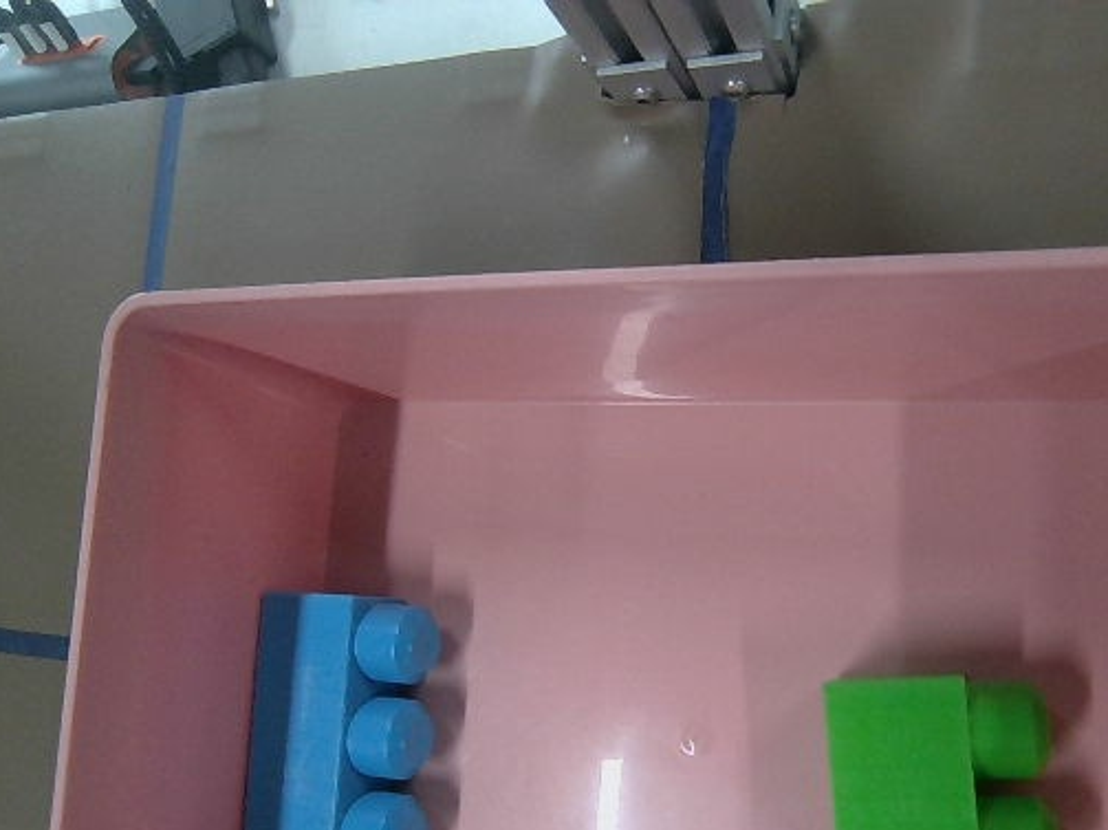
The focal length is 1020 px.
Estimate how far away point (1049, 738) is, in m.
0.277
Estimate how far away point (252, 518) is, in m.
0.354
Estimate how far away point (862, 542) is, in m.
0.318
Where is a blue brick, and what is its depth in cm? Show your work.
Location: (307, 782)
Edges: (255, 733), (430, 745)
Size in the image = √((430 − 255)² + (745 − 733)²) = 175 px
Actual size ≈ 6.0 cm
Depth = focal length × actual size / size in the image = 1020 × 6.0 / 175 = 35.0 cm
